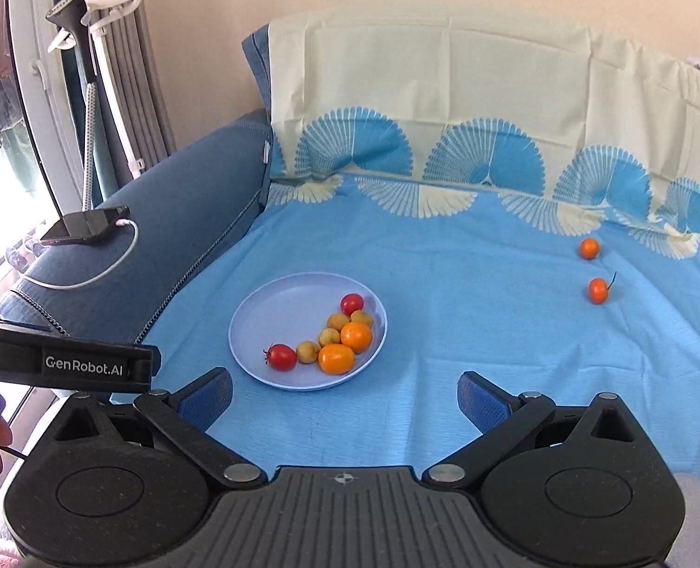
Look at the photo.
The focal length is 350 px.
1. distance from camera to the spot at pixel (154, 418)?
approximately 7.1 centimeters
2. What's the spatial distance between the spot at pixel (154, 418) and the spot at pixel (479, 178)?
approximately 74.5 centimeters
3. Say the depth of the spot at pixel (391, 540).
approximately 4.1 centimeters
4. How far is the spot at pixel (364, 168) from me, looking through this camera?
approximately 73.2 centimeters
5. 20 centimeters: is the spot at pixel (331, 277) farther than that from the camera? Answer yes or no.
yes
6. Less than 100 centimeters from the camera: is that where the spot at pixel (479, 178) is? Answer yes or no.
yes
